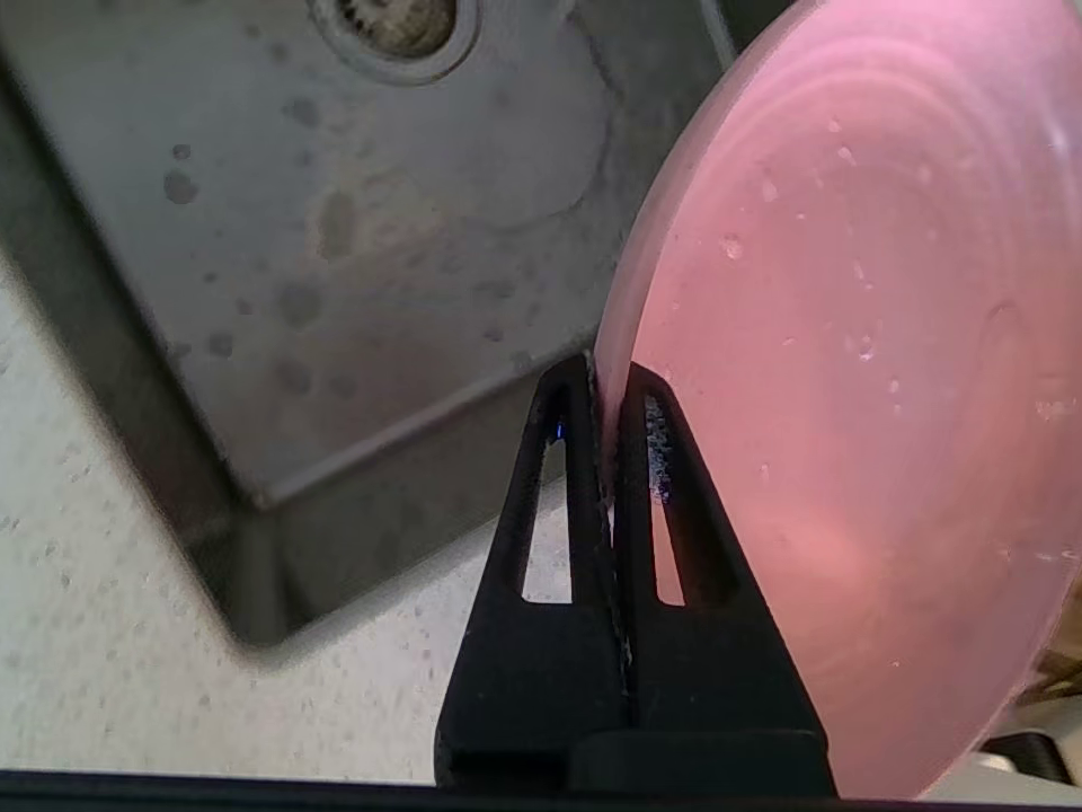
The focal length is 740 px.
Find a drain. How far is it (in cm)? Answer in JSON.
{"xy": [402, 41], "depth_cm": 49.8}
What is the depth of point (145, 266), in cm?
44.0
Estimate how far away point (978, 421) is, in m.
0.217
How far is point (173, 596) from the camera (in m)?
0.264
